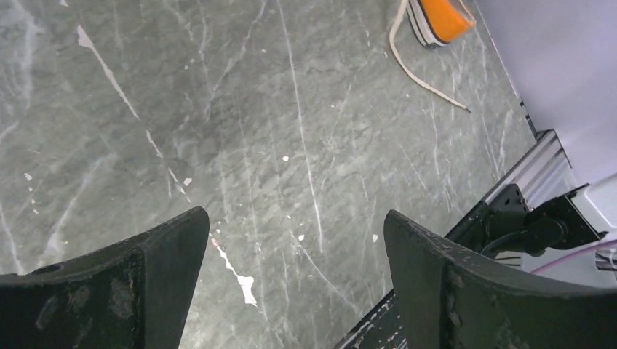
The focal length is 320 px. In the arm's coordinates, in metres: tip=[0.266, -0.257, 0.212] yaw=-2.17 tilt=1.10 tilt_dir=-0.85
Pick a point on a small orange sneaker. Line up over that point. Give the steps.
Small orange sneaker: pixel (442, 19)
Going straight down, the gripper lands at: (215, 219)
Error right in the image: about 0.289 m
Error up in the image: about 0.287 m
Image right, in the arm's axes = (cos(yaw), sin(yaw)) = (cos(-2.17), sin(-2.17)) = (-0.564, -0.826)
Image up, in the arm's axes = (-sin(yaw), cos(yaw)) = (0.826, -0.564)
Move = error right * image right + error up * image up = 0.289 * (-0.564, -0.826) + 0.287 * (0.826, -0.564) = (0.074, -0.401) m
New position = tip + move = (0.266, -0.257) + (0.074, -0.401) = (0.340, -0.658) m
Distance to move = sqrt(0.074^2 + (-0.401)^2) = 0.408 m
Lined up already (within 0.02 m)? 0.408 >= 0.02, so no
